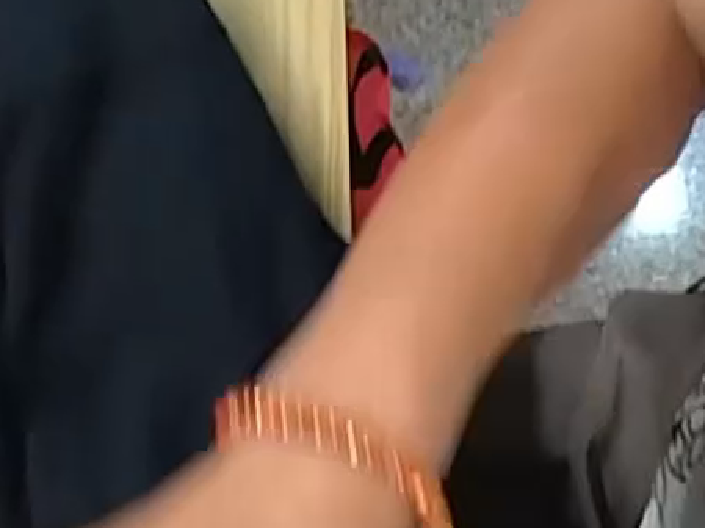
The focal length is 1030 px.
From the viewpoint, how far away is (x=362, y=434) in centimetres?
24.0

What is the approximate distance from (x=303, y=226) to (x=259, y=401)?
0.483ft

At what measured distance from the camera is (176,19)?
0.404 metres

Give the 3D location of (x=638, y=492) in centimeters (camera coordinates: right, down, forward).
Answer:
(13.3, 10.6, 48.5)

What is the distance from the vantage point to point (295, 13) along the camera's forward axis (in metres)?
0.461

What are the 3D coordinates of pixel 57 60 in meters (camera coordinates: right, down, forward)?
(-0.113, -0.078, 0.393)

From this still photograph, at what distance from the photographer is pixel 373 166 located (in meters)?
1.163

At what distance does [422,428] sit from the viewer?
258 mm

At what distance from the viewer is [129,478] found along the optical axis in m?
0.345

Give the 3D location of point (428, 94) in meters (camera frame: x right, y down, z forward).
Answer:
(0.099, -0.223, 1.366)

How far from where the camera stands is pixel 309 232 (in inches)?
15.48

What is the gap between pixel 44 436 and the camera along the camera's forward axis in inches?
13.49

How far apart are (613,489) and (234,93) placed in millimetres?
255

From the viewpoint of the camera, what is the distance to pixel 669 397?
0.484 metres
